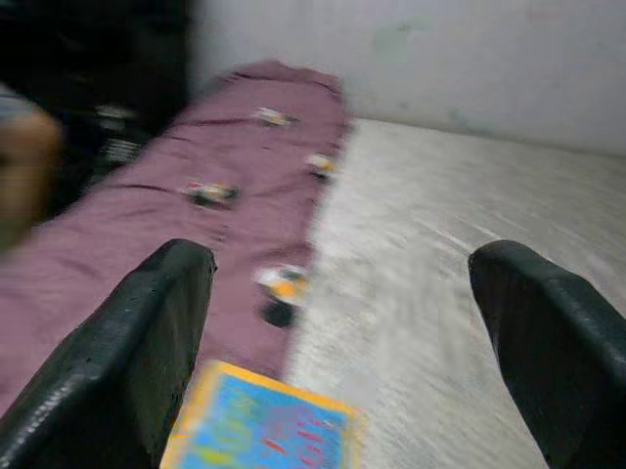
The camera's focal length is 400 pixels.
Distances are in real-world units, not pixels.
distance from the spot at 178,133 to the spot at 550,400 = 1130 millimetres
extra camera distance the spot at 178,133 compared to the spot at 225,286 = 478 millimetres
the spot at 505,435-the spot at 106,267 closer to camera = the spot at 505,435
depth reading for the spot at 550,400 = 72 millimetres
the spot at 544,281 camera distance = 75 millimetres
